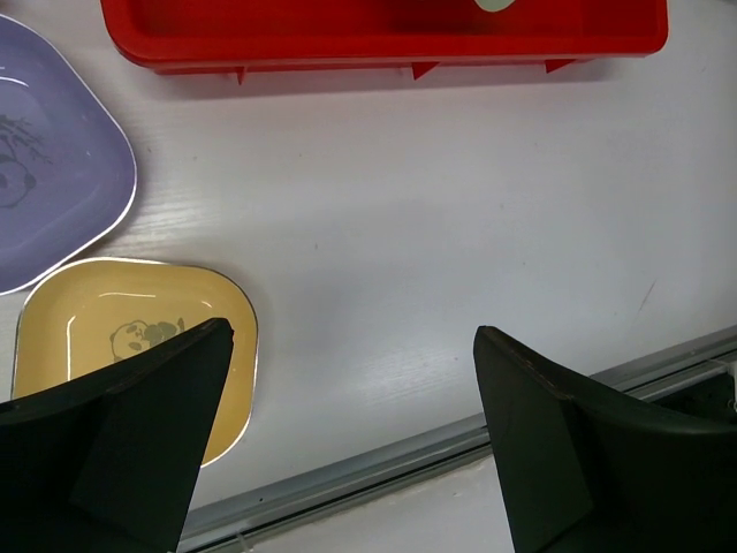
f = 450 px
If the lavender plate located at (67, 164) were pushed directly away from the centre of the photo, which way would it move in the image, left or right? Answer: left
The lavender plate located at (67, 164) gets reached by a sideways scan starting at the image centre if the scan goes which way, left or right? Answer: left
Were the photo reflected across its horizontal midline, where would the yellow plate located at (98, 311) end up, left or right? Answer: left
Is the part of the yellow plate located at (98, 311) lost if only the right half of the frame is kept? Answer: yes
